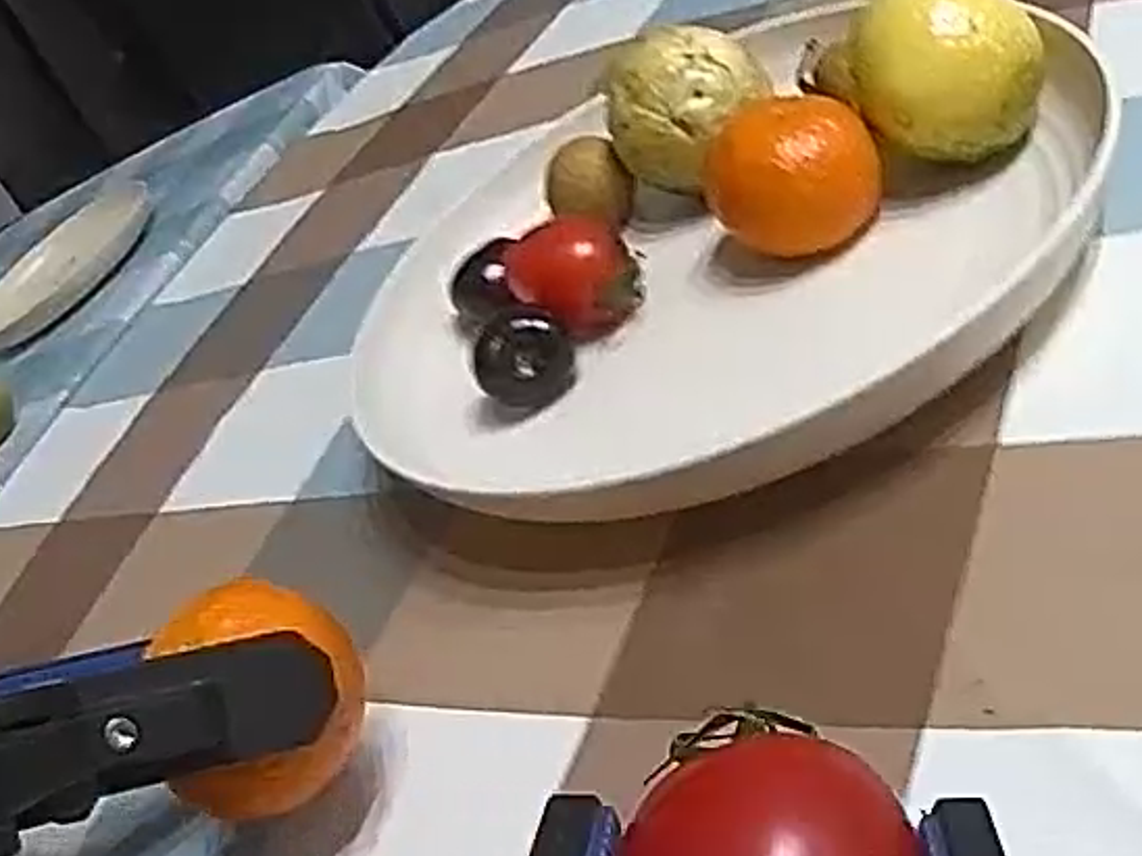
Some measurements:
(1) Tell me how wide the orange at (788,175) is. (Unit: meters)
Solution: Looks like 0.047 m.
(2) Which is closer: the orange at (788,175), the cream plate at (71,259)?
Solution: Looks like the orange.
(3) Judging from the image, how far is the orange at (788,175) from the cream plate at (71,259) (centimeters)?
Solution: roughly 97.3 cm
